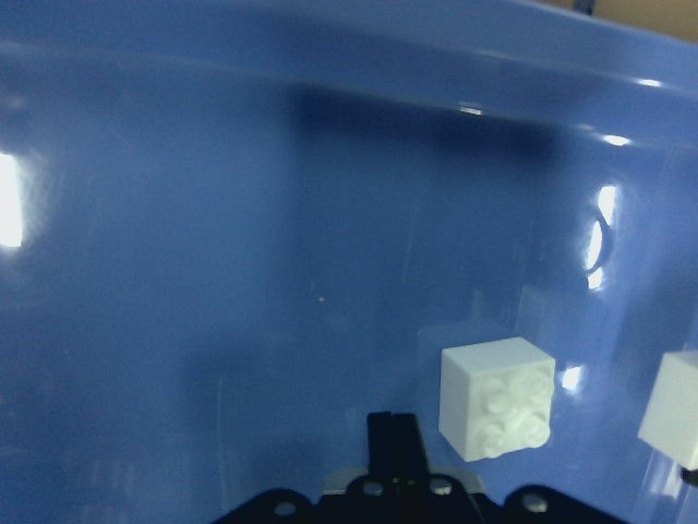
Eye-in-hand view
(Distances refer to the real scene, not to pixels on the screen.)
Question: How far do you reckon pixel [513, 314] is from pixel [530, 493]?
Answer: About 84 millimetres

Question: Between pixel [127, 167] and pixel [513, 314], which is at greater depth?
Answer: Pixel [513, 314]

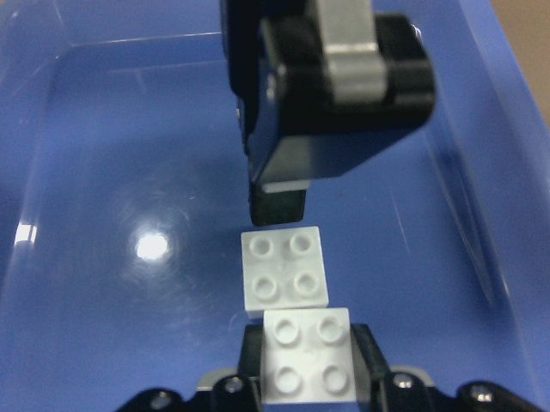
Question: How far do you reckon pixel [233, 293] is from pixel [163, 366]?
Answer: About 40 millimetres

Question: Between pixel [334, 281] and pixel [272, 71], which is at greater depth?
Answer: Pixel [334, 281]

